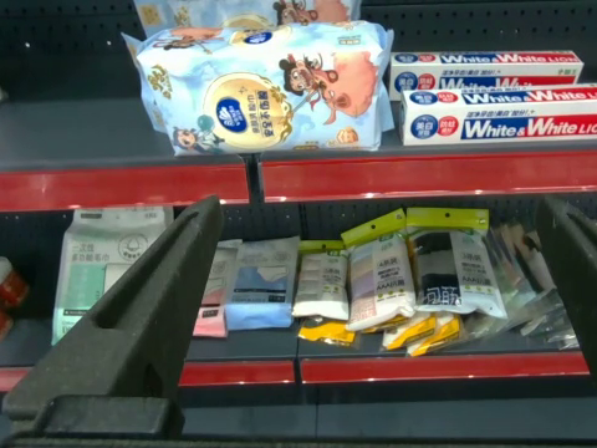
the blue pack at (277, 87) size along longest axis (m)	0.205
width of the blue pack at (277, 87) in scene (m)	0.106
